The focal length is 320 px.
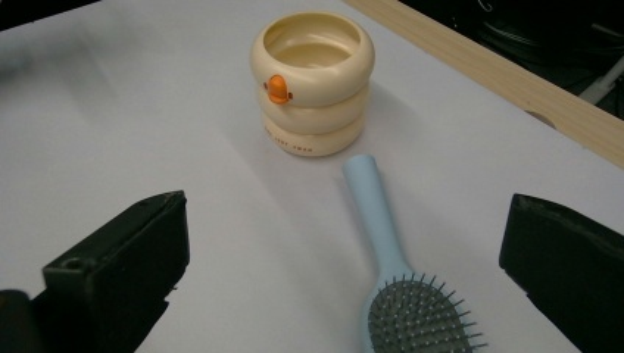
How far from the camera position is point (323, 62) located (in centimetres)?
30.1

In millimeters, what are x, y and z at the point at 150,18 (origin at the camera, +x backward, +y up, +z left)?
(-466, 232, 236)

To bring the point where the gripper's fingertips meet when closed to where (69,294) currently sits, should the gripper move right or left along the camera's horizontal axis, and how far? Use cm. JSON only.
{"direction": "left", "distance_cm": 4.9}

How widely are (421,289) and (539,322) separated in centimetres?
8.8

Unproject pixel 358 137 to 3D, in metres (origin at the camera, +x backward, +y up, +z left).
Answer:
(-0.325, 0.039, -0.047)

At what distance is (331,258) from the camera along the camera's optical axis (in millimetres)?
254

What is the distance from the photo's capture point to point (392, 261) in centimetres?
23.5

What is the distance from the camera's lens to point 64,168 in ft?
1.035

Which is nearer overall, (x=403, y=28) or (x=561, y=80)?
(x=403, y=28)

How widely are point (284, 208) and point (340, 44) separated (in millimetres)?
154

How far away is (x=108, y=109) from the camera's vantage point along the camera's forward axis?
360mm

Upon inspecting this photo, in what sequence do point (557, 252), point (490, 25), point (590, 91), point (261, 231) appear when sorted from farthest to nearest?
point (490, 25) > point (590, 91) > point (261, 231) > point (557, 252)

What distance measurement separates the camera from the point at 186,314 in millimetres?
236

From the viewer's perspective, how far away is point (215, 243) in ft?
0.871

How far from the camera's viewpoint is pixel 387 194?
28.6 centimetres

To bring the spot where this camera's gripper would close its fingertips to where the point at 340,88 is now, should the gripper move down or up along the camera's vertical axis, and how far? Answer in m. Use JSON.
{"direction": "up", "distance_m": 0.073}

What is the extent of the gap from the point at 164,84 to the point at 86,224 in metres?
0.184

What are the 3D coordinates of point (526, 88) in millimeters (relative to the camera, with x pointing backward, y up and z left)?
(-388, 107, -262)

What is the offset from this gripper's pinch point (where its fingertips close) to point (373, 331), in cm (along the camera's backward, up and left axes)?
(-9.4, -9.4, -3.1)

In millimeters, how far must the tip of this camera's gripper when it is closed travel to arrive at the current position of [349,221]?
164

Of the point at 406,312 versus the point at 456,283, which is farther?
the point at 456,283

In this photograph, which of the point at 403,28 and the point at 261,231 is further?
the point at 403,28

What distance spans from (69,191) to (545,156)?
1.487 feet

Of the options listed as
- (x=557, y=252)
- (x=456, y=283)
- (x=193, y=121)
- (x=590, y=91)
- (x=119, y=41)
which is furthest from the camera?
(x=590, y=91)

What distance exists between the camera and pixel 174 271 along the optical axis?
0.078 m

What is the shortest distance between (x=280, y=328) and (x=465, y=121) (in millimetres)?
269

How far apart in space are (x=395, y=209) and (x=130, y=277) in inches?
9.49
